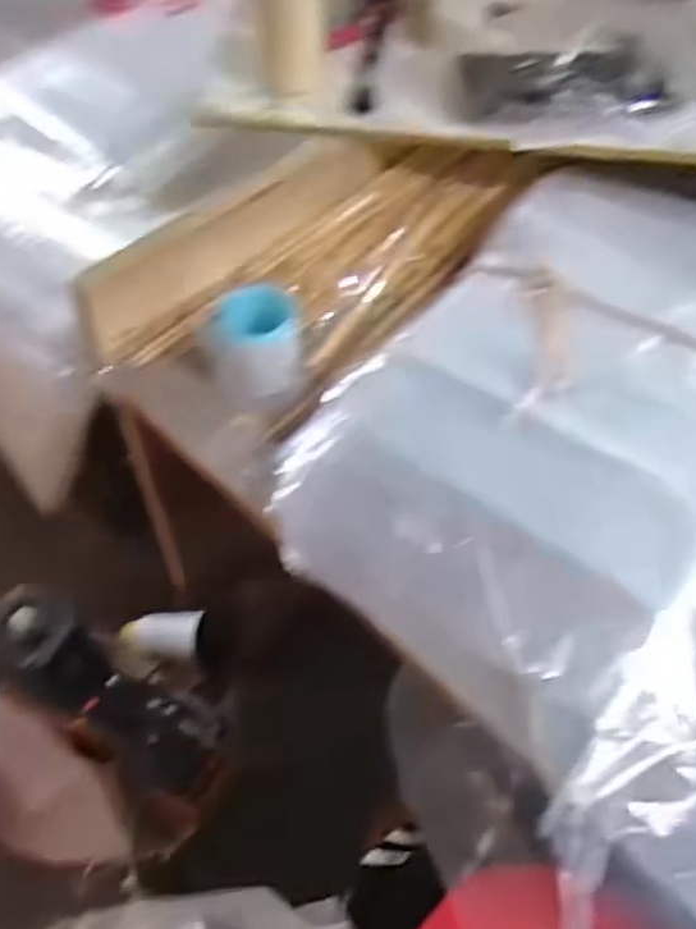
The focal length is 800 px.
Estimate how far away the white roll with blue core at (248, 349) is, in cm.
52.6
